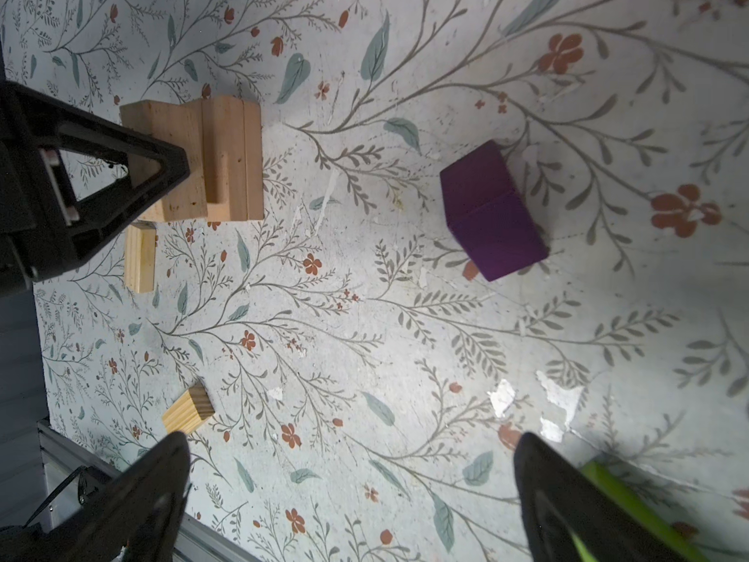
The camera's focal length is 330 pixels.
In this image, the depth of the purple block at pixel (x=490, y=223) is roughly 0.136 m.
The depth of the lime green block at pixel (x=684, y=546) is 0.130 m.
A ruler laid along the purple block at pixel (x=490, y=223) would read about 0.056 m.
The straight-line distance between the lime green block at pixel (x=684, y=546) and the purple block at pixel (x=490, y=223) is 0.143 m.
